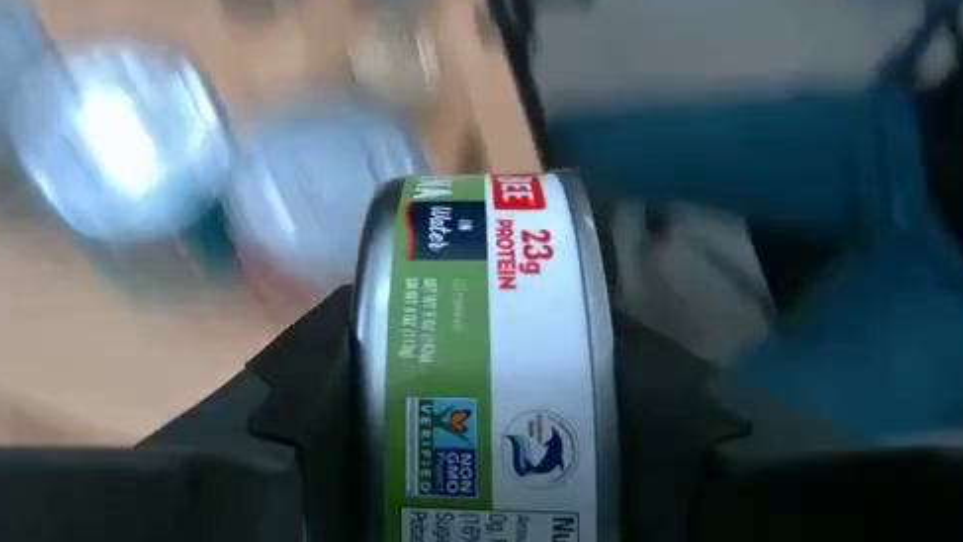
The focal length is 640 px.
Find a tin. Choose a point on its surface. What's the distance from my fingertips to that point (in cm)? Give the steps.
Where the fingertips would meet: at (454, 325), depth ~ 11.0 cm
Tin: at (499, 368), depth ~ 8.0 cm
Forward = object depth - fingertip depth = 8.0 - 11.0 = -3.0 cm
Right of the fingertips ~ 0.3 cm
Down from the fingertips ~ 0.0 cm
Distance = sqrt(forward**2 + right**2 + down**2) = sqrt((-3.0)**2 + 0.3**2 + 0.0**2) = 3.0 cm
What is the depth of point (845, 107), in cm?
68.5
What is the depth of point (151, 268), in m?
0.30
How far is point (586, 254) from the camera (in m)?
0.09
